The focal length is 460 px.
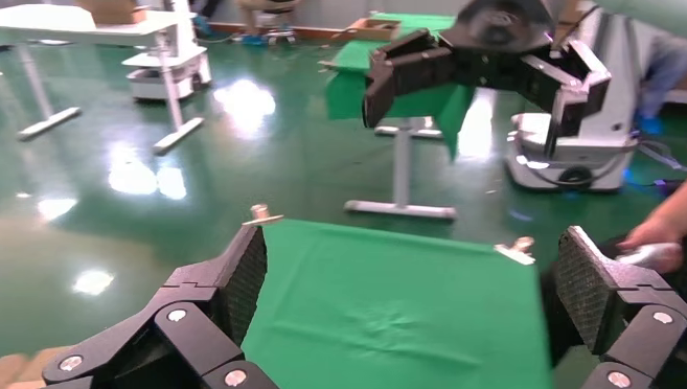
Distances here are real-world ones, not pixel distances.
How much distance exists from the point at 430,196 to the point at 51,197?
1.768 metres

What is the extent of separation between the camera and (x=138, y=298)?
1636 mm

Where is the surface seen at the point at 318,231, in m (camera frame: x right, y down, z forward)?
(-0.049, 0.077, 0.943)

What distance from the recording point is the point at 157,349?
0.103 m

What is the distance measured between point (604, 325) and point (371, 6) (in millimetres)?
4527

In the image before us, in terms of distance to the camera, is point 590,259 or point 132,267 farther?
point 132,267

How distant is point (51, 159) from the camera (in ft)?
8.408

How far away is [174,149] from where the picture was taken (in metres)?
2.655

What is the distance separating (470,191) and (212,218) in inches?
47.27

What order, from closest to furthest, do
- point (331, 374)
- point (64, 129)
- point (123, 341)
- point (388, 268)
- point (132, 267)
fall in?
point (123, 341), point (331, 374), point (388, 268), point (132, 267), point (64, 129)

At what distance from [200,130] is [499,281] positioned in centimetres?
243.3

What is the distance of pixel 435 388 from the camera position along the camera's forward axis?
622mm

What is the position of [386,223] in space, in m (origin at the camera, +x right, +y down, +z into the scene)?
(0.190, 0.126, 1.969)

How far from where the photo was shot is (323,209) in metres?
2.101

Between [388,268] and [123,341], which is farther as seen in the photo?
[388,268]

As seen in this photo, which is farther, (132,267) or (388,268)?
(132,267)

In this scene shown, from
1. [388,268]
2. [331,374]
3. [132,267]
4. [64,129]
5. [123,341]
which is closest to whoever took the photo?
[123,341]

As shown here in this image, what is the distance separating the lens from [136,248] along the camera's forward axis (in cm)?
188.5

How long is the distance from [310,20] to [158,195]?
289.0cm

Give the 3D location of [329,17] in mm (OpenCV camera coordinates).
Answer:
(-117, -1685, 4438)

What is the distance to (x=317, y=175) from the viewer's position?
7.821 ft

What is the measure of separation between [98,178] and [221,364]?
101.71 inches

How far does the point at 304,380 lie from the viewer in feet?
2.110
